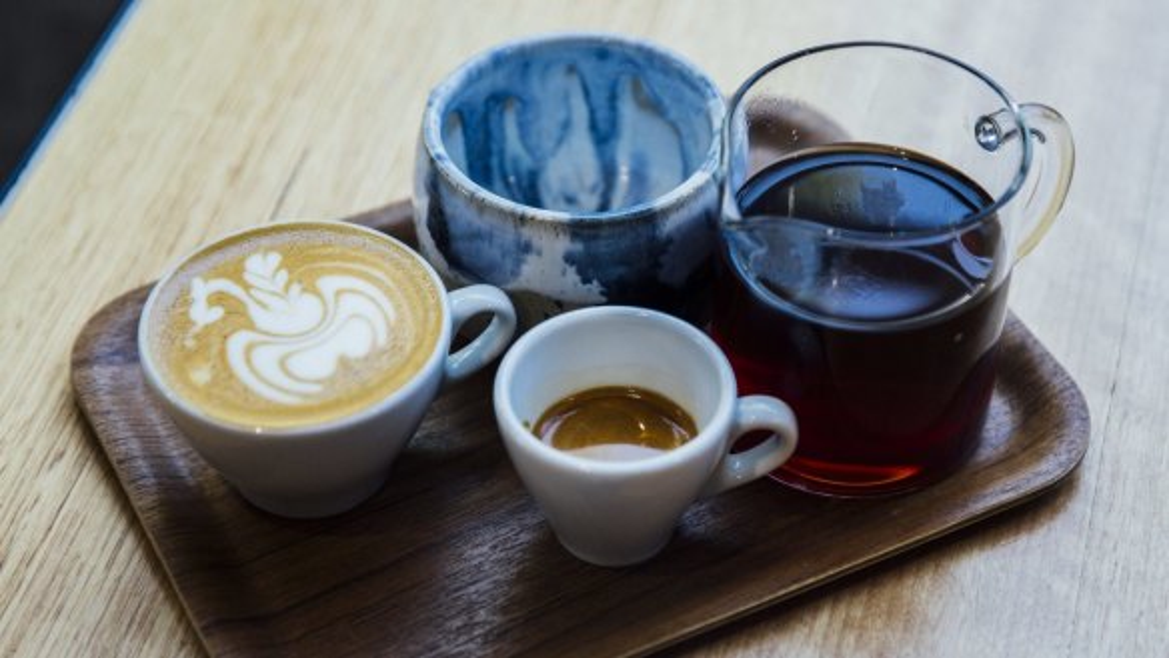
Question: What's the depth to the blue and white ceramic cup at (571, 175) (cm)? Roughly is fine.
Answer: 72

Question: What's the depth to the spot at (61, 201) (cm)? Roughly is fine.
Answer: 72

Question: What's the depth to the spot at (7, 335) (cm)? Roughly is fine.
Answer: 68

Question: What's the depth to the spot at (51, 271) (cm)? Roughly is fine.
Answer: 70

